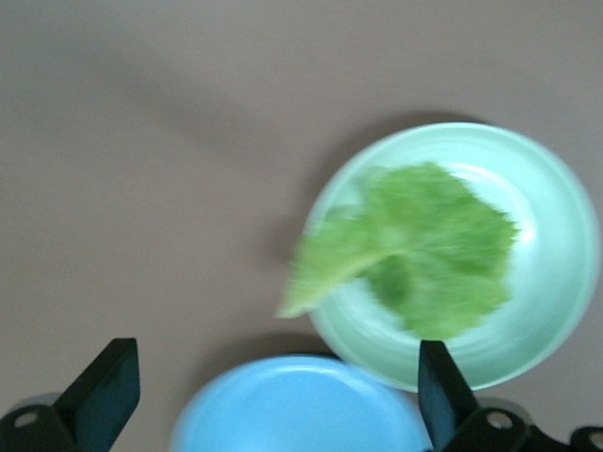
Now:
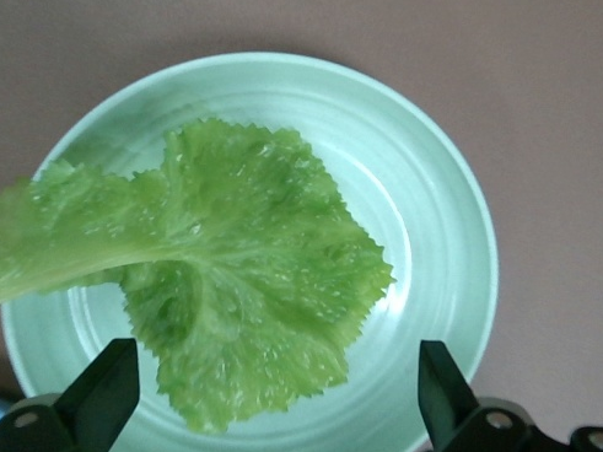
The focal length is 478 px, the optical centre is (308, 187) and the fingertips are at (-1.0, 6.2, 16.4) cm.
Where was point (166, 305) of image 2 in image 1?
[393, 281]
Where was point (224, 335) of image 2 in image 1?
[429, 289]
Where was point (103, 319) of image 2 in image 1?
[361, 298]
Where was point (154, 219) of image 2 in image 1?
[375, 236]
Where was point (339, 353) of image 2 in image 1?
[497, 283]
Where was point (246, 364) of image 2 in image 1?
[445, 302]
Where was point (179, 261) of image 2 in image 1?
[394, 254]
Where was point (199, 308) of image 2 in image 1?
[411, 278]
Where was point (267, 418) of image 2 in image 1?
[466, 334]
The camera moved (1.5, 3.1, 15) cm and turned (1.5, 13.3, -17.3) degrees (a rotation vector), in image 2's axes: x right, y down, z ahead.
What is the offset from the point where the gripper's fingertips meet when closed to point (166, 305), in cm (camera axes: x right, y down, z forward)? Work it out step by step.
Same point in image 1: (393, 281)
Lens distortion: small
Without the rotation = (393, 281) rotated by (-1.5, -13.3, 17.3) degrees = (249, 298)
Shift in x = 249 - 166 = 83 px
Pixels from centre = 249 - 308 = -59 px
Depth = (focal length * move right - pixels from centre * move ahead) / shift = (478 * 1.5 - (-59) * 15) / 83 = (717 - (-885)) / 83 = 1602 / 83 = 19.3 cm
Right of the camera = (x - centre x) * depth / focal length = (166 - 308) * 19.3 / 478 = -5.7 cm
Down from the camera = (y - centre y) * depth / focal length = (305 - 187) * 19.3 / 478 = 4.8 cm
Offset = (right, down, depth) - fingertips = (-5.7, 4.8, 19.3) - (-1.0, 6.2, 16.4) = (-4.7, -1.4, 2.9) cm
Would closing now pinch that exact spot? no
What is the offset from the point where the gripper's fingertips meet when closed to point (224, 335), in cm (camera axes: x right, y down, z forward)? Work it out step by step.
Same point in image 1: (429, 289)
Lens distortion: small
Without the rotation = (429, 289) rotated by (-1.5, -13.3, 17.3) degrees = (281, 314)
Shift in x = 281 - 224 = 57 px
Pixels from centre = 281 - 308 = -27 px
Depth = (focal length * move right - pixels from centre * move ahead) / shift = (478 * 1.5 - (-27) * 15) / 57 = (717 - (-405)) / 57 = 1122 / 57 = 19.7 cm
Right of the camera = (x - centre x) * depth / focal length = (224 - 308) * 19.7 / 478 = -3.5 cm
Down from the camera = (y - centre y) * depth / focal length = (335 - 187) * 19.7 / 478 = 6.1 cm
Offset = (right, down, depth) - fingertips = (-3.5, 6.1, 19.7) - (-1.0, 6.2, 16.4) = (-2.5, -0.1, 3.3) cm
Would closing now pinch that exact spot? no
